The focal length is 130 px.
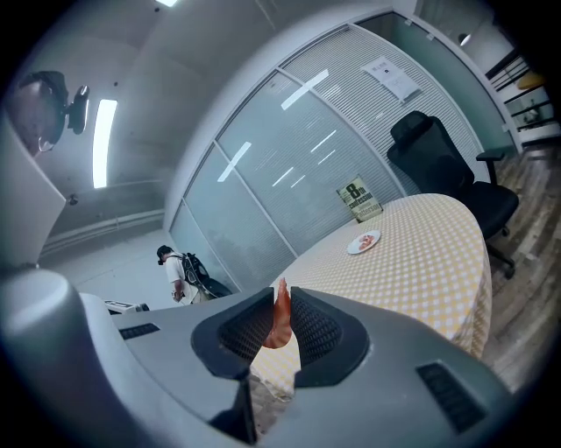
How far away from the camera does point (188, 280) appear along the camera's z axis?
1516 millimetres

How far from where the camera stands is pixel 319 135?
96.1 cm

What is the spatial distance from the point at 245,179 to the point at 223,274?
1.39 m

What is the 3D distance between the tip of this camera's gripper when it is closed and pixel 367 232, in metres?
0.58

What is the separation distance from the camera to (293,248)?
128.5cm

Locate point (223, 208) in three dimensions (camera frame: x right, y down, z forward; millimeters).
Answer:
(-705, -183, 1531)

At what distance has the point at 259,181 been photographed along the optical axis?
126.6cm

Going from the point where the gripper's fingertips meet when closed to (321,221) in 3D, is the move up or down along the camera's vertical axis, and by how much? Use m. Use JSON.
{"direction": "up", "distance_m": 0.069}

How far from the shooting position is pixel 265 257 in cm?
144.1

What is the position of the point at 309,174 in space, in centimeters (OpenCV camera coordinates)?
(24.4, -41.7, 107.2)

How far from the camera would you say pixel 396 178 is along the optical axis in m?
0.80

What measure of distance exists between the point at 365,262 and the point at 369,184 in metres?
0.80

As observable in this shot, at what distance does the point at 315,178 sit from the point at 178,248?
9.176 ft

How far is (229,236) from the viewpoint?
1.59 m

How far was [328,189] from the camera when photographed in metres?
1.04

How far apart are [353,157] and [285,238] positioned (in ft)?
3.08

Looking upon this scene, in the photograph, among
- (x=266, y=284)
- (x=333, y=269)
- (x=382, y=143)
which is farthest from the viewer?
(x=266, y=284)

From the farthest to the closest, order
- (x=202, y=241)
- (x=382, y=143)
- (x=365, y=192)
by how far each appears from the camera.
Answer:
(x=202, y=241)
(x=382, y=143)
(x=365, y=192)

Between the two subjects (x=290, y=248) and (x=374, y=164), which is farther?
(x=290, y=248)

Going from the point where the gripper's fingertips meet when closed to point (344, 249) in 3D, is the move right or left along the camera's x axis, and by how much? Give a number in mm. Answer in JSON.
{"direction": "right", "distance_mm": 304}

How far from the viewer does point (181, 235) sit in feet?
6.88

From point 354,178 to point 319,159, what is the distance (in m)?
0.47

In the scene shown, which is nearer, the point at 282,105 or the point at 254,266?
the point at 282,105

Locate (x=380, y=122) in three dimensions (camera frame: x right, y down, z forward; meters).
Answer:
(0.785, -0.795, 0.743)

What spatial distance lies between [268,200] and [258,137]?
0.65 meters

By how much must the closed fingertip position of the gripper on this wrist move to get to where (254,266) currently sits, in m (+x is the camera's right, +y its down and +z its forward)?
(-0.311, 0.462, 1.427)

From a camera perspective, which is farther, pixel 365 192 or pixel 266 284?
pixel 266 284
